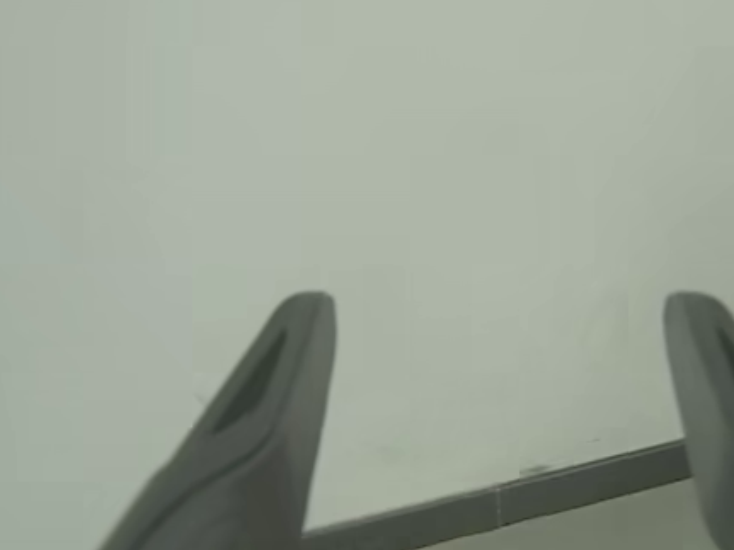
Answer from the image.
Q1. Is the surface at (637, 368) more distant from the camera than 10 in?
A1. Yes.

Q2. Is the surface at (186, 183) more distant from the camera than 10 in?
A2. Yes.

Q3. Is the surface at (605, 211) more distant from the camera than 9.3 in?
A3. Yes.

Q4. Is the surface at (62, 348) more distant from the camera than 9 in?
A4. Yes.

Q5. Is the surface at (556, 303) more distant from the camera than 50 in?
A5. No.

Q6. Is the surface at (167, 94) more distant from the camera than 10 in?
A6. Yes.

